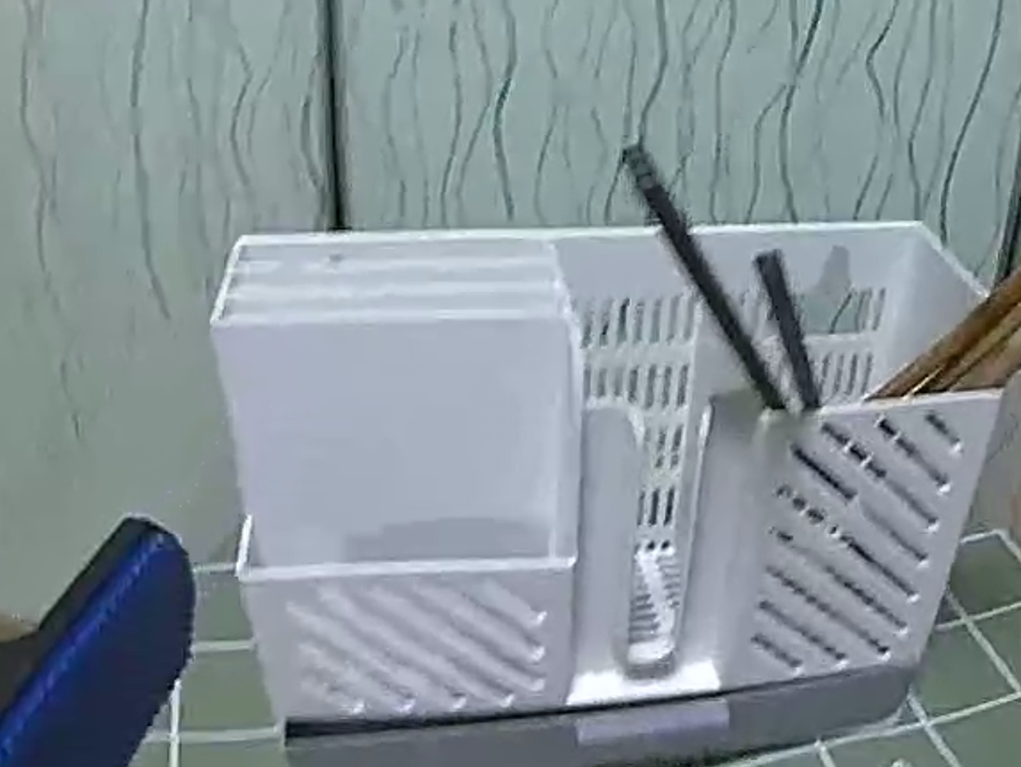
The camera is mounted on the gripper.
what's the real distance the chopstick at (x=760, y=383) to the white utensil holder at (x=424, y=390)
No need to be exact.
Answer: 97mm
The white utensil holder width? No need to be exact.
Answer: 165mm
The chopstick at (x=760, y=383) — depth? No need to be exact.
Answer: 305mm
